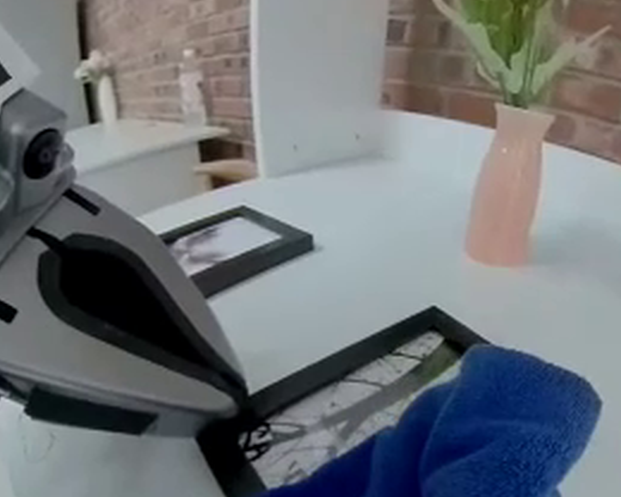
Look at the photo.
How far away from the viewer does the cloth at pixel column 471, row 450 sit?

86 mm

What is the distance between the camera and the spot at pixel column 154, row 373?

126 mm

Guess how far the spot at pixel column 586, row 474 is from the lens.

107 mm

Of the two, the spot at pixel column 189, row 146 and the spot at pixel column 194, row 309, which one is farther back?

The spot at pixel column 189, row 146

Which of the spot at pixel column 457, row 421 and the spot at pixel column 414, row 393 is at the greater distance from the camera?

The spot at pixel column 414, row 393

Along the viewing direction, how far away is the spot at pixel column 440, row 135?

549 mm

